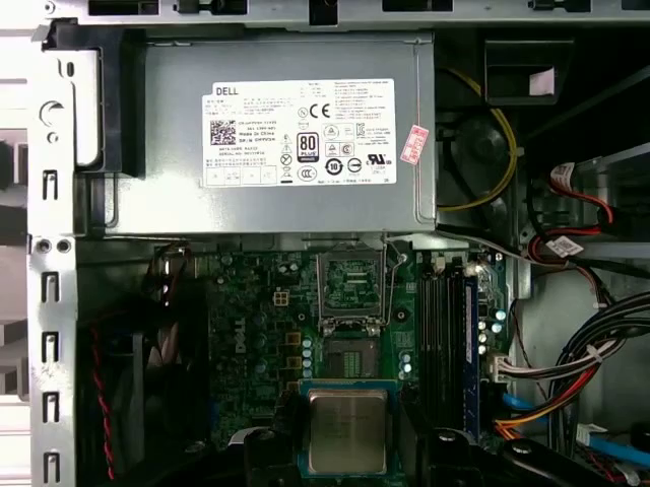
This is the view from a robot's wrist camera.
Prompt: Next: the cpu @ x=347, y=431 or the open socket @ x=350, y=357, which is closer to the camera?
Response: The closer one is the cpu.

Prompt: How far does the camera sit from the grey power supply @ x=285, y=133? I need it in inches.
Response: 6.4 in from the camera.

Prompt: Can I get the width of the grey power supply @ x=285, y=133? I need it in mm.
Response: Maybe 106 mm.

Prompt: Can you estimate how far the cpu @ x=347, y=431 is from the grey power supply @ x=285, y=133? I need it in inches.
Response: roughly 4.6 in

